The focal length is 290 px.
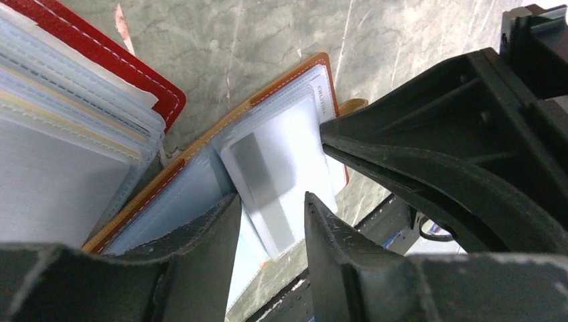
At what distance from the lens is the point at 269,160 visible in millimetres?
145

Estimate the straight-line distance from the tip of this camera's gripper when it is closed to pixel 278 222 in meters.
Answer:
0.02

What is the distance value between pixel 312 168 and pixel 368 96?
8.5cm

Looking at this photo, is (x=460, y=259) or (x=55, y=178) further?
(x=55, y=178)

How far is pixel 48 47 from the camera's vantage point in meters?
0.07

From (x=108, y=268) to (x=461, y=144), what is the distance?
0.12m

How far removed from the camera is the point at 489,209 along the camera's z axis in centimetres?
8.6

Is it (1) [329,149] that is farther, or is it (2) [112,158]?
(1) [329,149]

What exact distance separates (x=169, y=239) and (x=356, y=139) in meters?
0.09

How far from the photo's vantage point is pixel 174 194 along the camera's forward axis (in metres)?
0.11

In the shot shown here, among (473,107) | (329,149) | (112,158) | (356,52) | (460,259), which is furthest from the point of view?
(356,52)

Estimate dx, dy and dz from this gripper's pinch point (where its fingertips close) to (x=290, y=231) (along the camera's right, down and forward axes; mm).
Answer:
(10, 25, 27)

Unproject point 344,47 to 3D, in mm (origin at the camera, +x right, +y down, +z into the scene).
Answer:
(38, -71, 179)

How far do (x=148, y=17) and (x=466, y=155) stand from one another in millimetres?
125

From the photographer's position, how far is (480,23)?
0.34 m

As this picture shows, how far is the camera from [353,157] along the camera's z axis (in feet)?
0.49

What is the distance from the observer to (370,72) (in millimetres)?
208

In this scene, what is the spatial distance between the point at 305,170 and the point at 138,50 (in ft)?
0.33

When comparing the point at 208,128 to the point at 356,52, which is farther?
the point at 356,52

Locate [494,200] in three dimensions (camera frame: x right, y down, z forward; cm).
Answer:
(6.0, 1.1, 8.1)

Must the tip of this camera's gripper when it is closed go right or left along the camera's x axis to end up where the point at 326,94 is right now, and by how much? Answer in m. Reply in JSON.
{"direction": "right", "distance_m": 0.030}

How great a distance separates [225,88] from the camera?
130 millimetres

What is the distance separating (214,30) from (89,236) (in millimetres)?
89

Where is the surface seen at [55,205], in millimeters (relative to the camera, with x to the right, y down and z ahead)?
(-66, 12, 83)

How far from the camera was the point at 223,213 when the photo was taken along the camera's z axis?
0.11 meters

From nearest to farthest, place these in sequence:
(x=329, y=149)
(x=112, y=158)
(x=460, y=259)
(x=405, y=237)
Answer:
(x=460, y=259), (x=112, y=158), (x=329, y=149), (x=405, y=237)

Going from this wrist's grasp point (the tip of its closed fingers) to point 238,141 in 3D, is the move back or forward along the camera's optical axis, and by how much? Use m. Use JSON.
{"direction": "back", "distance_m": 0.020}
